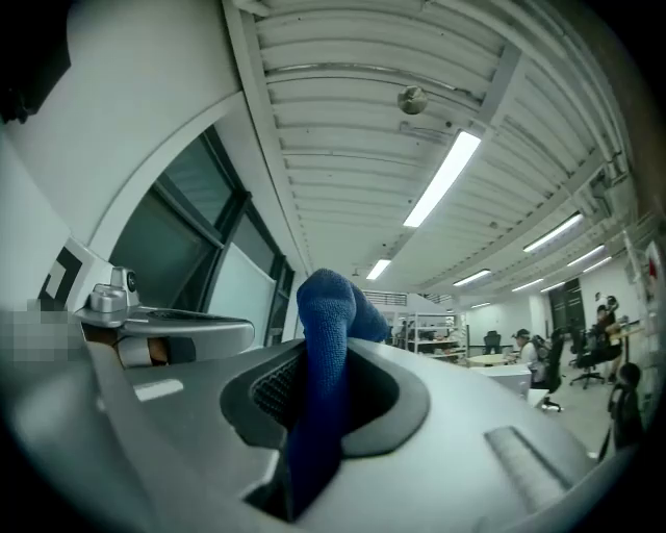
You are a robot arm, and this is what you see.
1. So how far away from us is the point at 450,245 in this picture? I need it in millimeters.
2476 mm
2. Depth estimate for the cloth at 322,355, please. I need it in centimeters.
8.0 cm
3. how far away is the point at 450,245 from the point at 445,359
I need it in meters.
3.735 m
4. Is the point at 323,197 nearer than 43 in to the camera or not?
No
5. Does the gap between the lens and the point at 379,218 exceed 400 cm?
No
